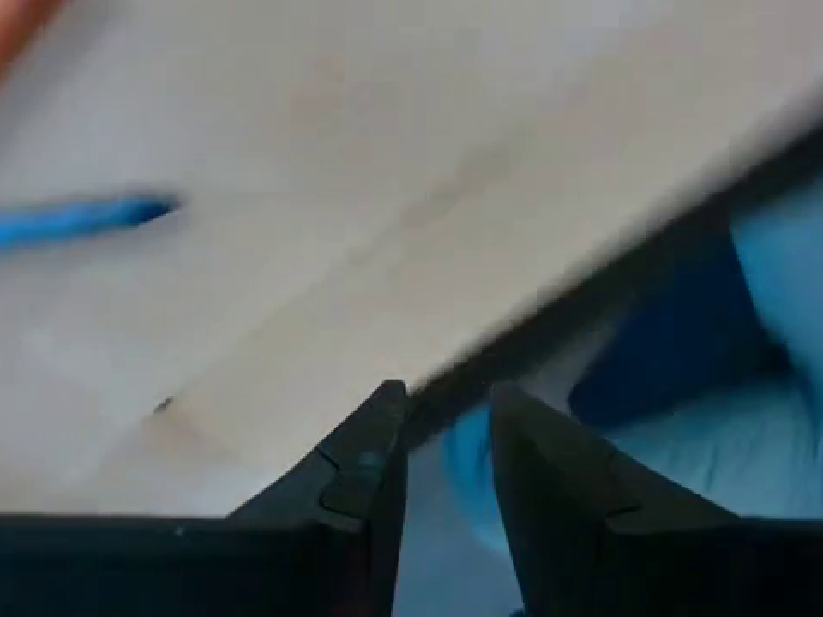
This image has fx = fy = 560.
<question>Would a 3.6 cm advance of the TCP along its approach vector fall short of the blue crayon at x=14, y=232?</question>
<answer>Yes.</answer>
<question>Relative to my fingertips, how far to the side is the blue crayon at x=14, y=232? Measure in cm.</question>
<answer>11.4 cm left.</answer>
